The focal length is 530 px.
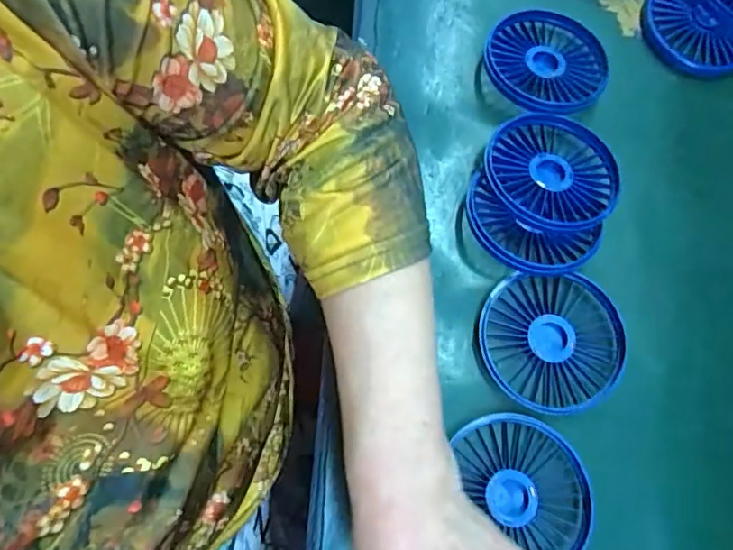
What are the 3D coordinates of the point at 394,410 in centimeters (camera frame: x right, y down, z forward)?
(1.3, 6.3, 24.9)

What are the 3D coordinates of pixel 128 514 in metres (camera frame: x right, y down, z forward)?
(-0.105, 0.106, 0.242)

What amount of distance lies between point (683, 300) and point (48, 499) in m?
0.374

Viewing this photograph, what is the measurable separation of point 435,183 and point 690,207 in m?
0.184

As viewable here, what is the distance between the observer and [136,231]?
0.225 meters

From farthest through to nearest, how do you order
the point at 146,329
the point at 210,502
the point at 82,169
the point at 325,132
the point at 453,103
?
the point at 453,103
the point at 210,502
the point at 325,132
the point at 146,329
the point at 82,169

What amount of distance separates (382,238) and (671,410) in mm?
231

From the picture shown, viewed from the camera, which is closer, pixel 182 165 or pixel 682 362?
pixel 182 165

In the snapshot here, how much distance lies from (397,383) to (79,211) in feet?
0.497

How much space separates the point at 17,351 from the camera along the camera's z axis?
0.188 meters

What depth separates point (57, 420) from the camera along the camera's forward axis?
215mm

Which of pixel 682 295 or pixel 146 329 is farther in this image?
pixel 682 295

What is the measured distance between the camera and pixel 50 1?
173 millimetres

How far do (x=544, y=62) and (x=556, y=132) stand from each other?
0.181ft

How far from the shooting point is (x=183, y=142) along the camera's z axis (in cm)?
25.2

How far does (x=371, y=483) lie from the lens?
0.798 feet

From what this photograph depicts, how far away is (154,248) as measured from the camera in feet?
0.765

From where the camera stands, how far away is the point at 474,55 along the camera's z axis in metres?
0.383

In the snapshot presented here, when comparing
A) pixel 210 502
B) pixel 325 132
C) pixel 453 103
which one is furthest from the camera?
pixel 453 103

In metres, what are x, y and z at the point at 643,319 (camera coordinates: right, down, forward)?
(0.185, 0.030, 0.351)

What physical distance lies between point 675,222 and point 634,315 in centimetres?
7.7

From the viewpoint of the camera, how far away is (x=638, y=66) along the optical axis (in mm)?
393

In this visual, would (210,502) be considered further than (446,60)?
No
